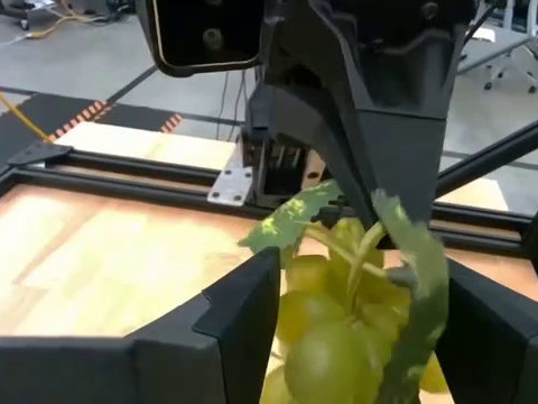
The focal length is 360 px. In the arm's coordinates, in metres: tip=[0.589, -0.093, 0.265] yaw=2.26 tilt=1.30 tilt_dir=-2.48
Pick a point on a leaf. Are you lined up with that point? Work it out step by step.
Leaf: at (423, 303)
Going straight down, the gripper lands at: (347, 269)
Offset right in the image ≈ 0.012 m
Offset up in the image ≈ -0.026 m
Image right, in the arm's axes = (cos(yaw), sin(yaw)) = (cos(2.26), sin(2.26)) = (-0.636, 0.772)
Image up, in the arm's axes = (-sin(yaw), cos(yaw)) = (-0.772, -0.636)
Move = offset right * image right + offset up * image up = 0.012 * (-0.636, 0.772) + (-0.026) * (-0.772, -0.636) = (0.012, 0.026) m
New position = tip + move = (0.589, -0.093) + (0.012, 0.026) = (0.601, -0.067) m
Distance to move = sqrt(0.012^2 + 0.026^2) = 0.029 m
Lined up (within 0.02 m)? 0.029 >= 0.02, so no
